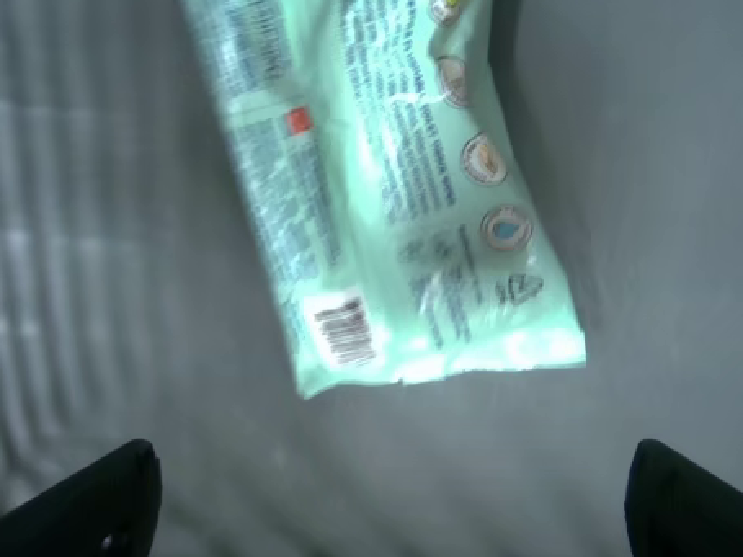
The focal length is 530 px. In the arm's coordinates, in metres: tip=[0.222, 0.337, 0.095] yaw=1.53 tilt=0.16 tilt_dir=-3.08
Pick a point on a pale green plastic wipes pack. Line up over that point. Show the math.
Pale green plastic wipes pack: at (409, 257)
Spot straight below the gripper: (384, 348)
Offset right in the picture ~ 0.007 m
Offset up in the picture ~ 0.027 m
Picture right, in the arm's axes = (cos(yaw), sin(yaw)) = (cos(1.53), sin(1.53)) = (0.041, 0.999)
Picture up, in the arm's axes = (-sin(yaw), cos(yaw)) = (-0.999, 0.041)
Move = offset right * picture right + offset up * picture up = 0.007 * (0.041, 0.999) + 0.027 * (-0.999, 0.041) = (-0.027, 0.008) m
Goal = tip + move = (0.222, 0.337) + (-0.027, 0.008) = (0.195, 0.345) m
Length of the move = sqrt((-0.027)**2 + 0.008**2) = 0.028 m
Lined up before the move (within 0.02 m)? 0.028 >= 0.02, so no
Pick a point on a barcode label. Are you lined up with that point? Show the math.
Barcode label: at (337, 312)
Spot straight below the gripper: (384, 348)
Offset right in the picture ~ -0.012 m
Offset up in the picture ~ 0.012 m
Picture right, in the arm's axes = (cos(yaw), sin(yaw)) = (cos(1.53), sin(1.53)) = (0.041, 0.999)
Picture up, in the arm's axes = (-sin(yaw), cos(yaw)) = (-0.999, 0.041)
Move = offset right * picture right + offset up * picture up = -0.012 * (0.041, 0.999) + 0.012 * (-0.999, 0.041) = (-0.012, -0.011) m
Goal = tip + move = (0.222, 0.337) + (-0.012, -0.011) = (0.210, 0.326) m
Length of the move = sqrt((-0.012)**2 + (-0.011)**2) = 0.016 m
Lined up (within 0.02 m)? 0.016 < 0.02, so yes
